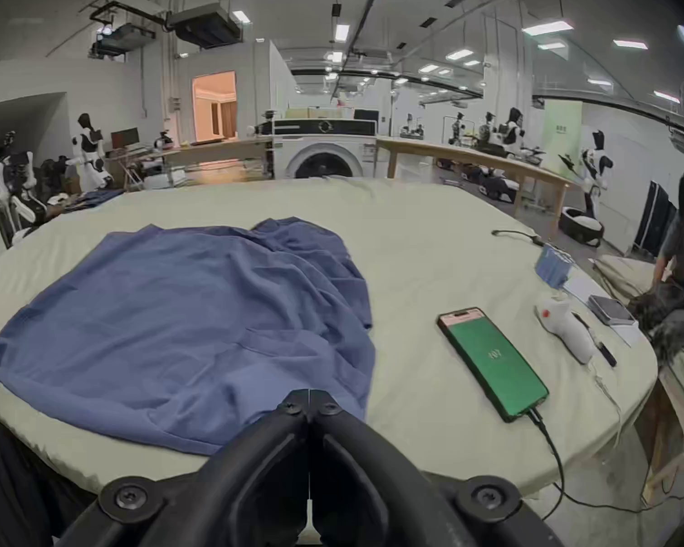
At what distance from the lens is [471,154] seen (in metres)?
1.37

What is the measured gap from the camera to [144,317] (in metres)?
0.27

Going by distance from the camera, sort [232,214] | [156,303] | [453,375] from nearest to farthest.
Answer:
[453,375] < [156,303] < [232,214]

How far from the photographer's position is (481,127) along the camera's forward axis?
4.32m

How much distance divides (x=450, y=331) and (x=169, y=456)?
323mm

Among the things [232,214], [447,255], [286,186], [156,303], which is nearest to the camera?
[156,303]

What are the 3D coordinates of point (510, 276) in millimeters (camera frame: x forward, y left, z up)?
(441, -332, -4)

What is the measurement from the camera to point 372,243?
50.2 centimetres

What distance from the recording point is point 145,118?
157.32 inches

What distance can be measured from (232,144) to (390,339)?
5.040 ft

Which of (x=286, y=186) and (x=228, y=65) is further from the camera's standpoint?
(x=228, y=65)

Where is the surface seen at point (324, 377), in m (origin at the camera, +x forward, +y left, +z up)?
(0.213, 0.014, -0.091)

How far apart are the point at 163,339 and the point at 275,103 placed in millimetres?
6863

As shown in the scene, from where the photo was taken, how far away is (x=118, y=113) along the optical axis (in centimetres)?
326.5

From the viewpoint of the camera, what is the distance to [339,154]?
1.38 meters

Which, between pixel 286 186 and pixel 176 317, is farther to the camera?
pixel 286 186

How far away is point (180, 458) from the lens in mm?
146

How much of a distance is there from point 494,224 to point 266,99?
619.2 cm

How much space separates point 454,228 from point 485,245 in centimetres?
9.9

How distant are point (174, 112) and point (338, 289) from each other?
6.84 m

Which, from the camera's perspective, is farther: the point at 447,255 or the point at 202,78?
the point at 202,78

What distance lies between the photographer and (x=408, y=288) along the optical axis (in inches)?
15.03

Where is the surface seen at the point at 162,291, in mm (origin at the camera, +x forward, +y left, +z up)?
(317, 263, -26)
